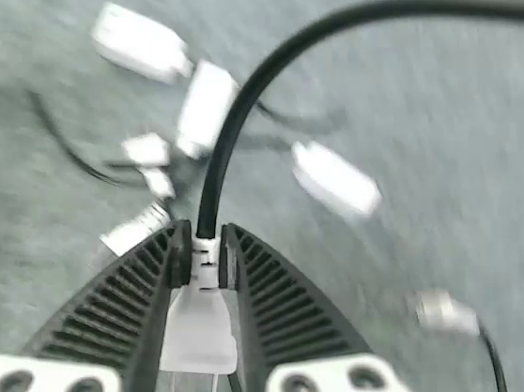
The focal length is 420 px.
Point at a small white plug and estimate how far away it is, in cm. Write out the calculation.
Pixel: (439, 311)
Edges: (446, 329), (451, 297)
Size in the image = √((451 - 446)² + (329 - 297)²) = 32 px
Actual size ≈ 2.2 cm
Depth = focal length · actual size / size in the image = 420 · 2.2 / 32 = 28.9 cm
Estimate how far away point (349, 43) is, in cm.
33.3
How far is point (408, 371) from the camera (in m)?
0.271
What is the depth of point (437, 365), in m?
0.276
